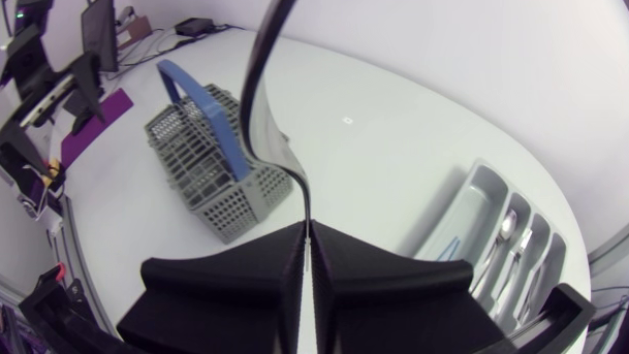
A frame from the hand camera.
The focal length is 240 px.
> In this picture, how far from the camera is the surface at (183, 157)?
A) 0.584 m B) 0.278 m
B) 0.278 m
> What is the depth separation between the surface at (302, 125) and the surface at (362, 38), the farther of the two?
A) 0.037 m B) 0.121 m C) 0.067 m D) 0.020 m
B) 0.121 m
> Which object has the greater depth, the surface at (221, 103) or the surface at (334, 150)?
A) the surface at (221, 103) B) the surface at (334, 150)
B) the surface at (334, 150)
